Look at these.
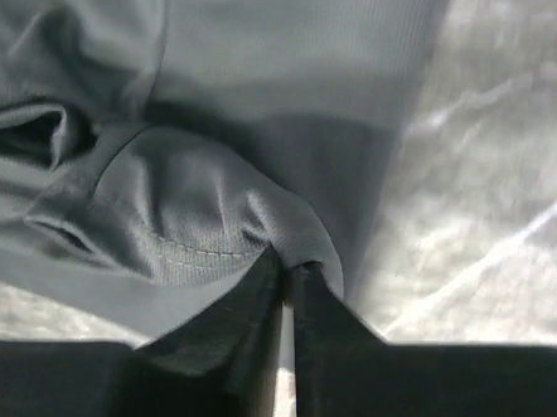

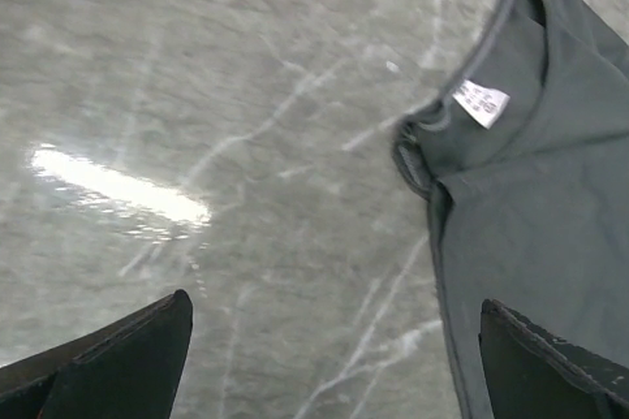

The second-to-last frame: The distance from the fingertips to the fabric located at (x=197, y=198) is 3.3 cm.
